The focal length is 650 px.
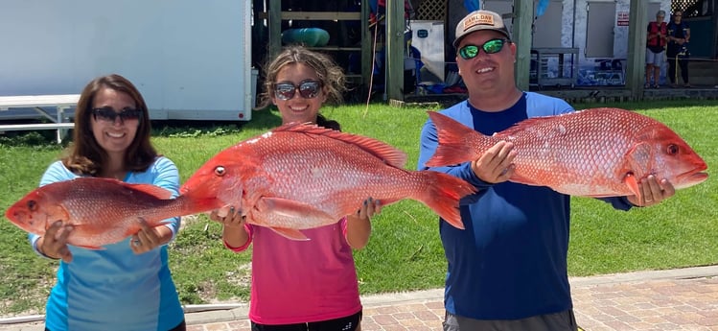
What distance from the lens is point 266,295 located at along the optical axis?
9.47 ft

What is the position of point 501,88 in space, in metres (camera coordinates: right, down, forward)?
(0.62, -0.34, 2.84)

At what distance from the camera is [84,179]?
2.46 meters

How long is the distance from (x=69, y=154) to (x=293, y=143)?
3.81 feet

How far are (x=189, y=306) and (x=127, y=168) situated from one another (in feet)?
8.26

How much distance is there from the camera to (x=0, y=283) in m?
5.29

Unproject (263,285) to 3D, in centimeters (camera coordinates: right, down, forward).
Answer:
(-43, 53, 290)

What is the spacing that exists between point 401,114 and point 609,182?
9.37 meters

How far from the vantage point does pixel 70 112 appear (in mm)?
10430

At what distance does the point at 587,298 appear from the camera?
5.57m

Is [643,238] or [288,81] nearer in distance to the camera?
[288,81]

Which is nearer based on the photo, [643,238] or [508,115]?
[508,115]

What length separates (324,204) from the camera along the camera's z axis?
243 cm

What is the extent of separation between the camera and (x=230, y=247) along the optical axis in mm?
2887

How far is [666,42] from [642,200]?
56.2 feet

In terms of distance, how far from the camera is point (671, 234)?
711cm

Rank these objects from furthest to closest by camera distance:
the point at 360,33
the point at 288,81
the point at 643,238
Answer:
1. the point at 360,33
2. the point at 643,238
3. the point at 288,81

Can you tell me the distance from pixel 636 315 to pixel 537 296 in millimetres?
2968

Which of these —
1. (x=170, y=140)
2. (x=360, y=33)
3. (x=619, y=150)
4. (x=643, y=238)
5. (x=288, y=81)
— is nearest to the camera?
(x=619, y=150)

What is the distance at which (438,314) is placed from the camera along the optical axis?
17.0ft

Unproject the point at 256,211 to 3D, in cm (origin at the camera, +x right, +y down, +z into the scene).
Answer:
(-38, 17, 239)

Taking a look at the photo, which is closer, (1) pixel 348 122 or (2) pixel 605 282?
(2) pixel 605 282

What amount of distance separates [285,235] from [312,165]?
0.29m
